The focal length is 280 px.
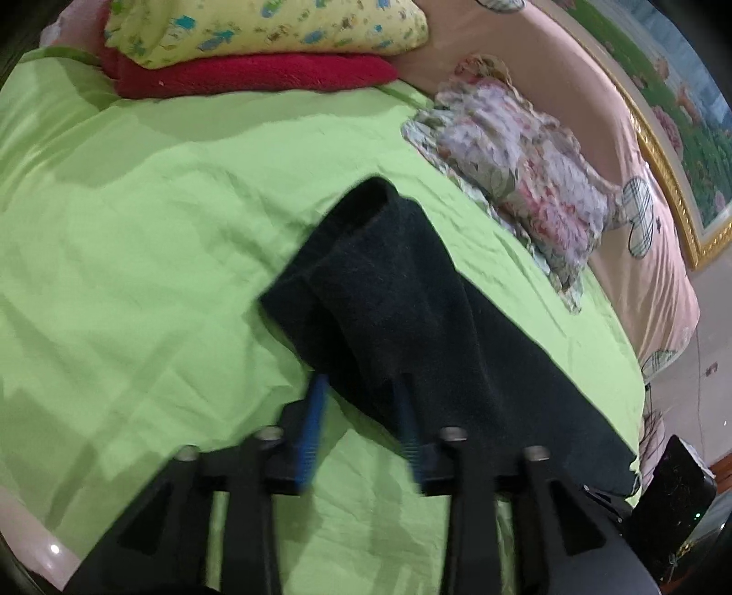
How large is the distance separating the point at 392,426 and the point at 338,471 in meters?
0.040

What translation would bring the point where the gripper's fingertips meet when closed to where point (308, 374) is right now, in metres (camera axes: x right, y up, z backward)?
(-0.027, 0.000, -0.015)

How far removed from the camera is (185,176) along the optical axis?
5.93 inches

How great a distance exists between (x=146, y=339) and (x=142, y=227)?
0.069 metres

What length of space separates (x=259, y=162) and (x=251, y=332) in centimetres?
14.0

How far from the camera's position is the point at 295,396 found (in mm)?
137

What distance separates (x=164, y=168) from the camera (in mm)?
143

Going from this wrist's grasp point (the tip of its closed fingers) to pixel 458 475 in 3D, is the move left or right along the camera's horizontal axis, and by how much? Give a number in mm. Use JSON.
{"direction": "right", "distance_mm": 27}

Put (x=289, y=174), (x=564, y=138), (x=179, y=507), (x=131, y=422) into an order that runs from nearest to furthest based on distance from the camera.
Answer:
(x=179, y=507) < (x=131, y=422) < (x=289, y=174) < (x=564, y=138)

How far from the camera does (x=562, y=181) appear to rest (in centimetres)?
35.7

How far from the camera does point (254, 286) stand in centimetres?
15.1

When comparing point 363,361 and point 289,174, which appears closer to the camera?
point 363,361

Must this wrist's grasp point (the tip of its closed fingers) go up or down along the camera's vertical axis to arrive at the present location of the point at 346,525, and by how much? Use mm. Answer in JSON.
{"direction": "down", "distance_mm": 81}

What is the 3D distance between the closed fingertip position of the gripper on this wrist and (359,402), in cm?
2.4

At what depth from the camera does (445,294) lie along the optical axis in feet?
0.566

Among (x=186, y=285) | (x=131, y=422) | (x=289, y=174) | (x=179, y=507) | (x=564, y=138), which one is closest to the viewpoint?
(x=179, y=507)

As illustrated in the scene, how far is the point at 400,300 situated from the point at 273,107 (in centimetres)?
26.4

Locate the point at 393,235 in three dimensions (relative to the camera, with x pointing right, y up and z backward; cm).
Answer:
(1.8, 3.9, -14.8)

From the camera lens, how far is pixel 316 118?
26.9 centimetres

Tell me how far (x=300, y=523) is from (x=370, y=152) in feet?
1.114

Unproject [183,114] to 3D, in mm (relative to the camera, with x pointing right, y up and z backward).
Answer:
(-162, 177, -173)

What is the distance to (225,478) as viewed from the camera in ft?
0.212

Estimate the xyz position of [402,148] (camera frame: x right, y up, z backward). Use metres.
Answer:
(0.059, 0.221, -0.343)

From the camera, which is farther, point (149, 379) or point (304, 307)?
point (304, 307)

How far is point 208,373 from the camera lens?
11.8 cm

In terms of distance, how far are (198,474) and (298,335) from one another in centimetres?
9.1
